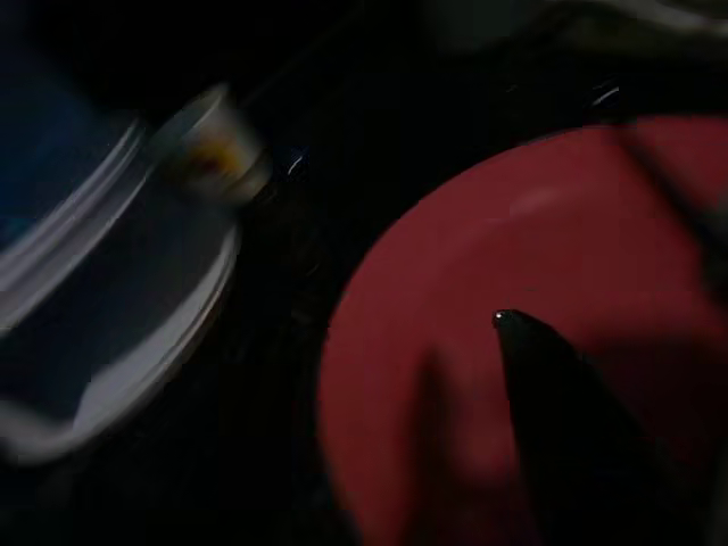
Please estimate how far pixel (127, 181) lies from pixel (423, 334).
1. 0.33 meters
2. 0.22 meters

2. 0.22 meters

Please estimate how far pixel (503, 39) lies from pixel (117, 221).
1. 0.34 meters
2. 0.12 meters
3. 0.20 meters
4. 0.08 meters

1. 0.34 meters

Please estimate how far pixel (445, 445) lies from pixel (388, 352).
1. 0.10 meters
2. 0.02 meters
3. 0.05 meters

3. 0.05 meters

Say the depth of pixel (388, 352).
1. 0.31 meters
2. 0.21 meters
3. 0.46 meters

2. 0.21 meters

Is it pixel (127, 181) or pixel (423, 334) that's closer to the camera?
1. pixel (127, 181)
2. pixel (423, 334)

2. pixel (423, 334)

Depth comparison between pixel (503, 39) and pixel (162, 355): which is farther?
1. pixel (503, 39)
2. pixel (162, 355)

1. pixel (503, 39)

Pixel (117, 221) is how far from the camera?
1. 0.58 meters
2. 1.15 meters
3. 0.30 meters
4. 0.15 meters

3. 0.30 meters

